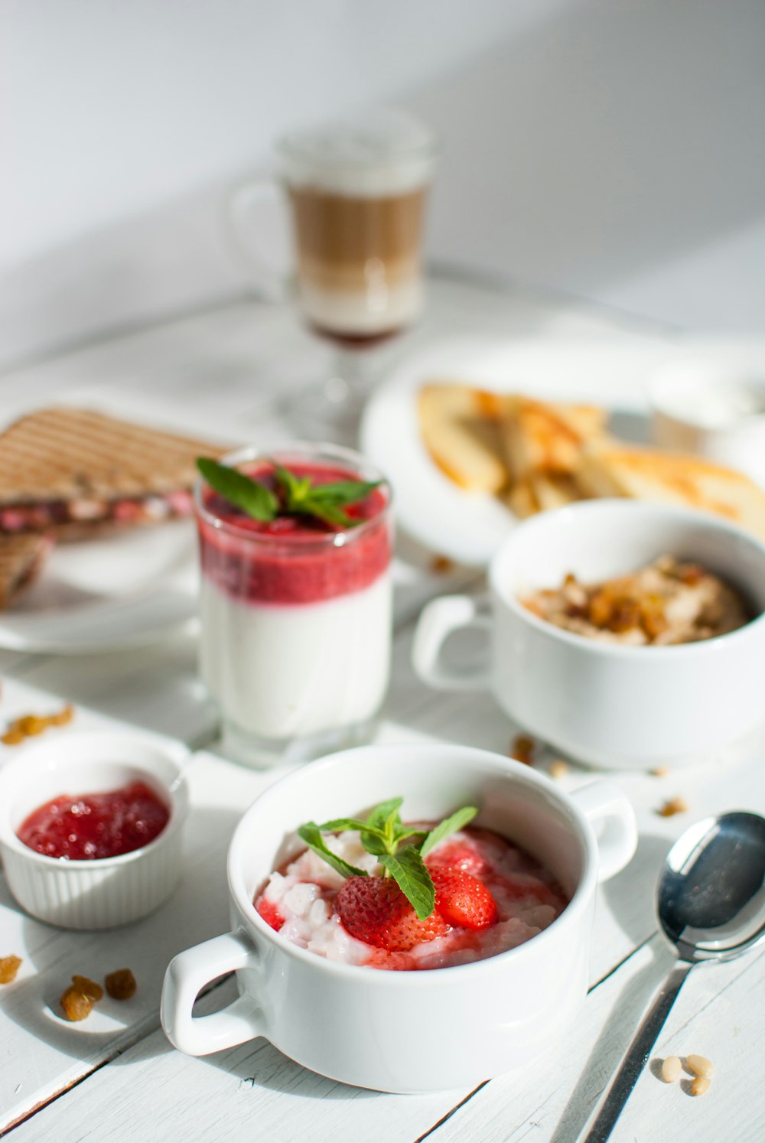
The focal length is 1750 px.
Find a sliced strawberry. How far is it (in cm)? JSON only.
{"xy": [384, 914], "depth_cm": 51.6}
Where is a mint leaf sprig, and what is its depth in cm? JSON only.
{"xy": [288, 493], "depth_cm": 62.7}
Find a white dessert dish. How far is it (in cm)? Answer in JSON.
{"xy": [405, 1001], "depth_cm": 48.5}
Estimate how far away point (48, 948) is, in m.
0.570
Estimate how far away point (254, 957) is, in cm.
50.5
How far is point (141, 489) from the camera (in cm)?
80.0
